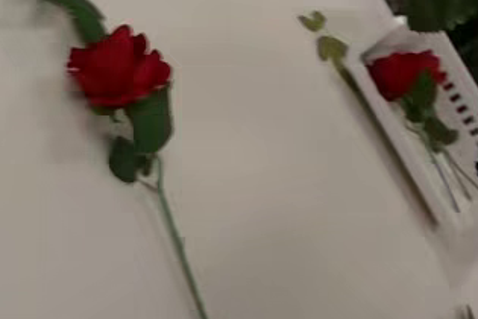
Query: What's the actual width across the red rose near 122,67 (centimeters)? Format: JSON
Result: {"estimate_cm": 7.5}
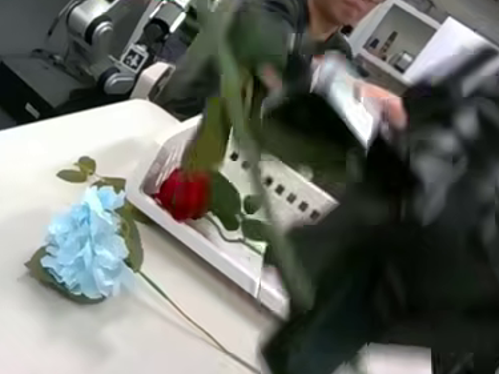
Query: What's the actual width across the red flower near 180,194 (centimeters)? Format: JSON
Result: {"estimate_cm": 7.2}
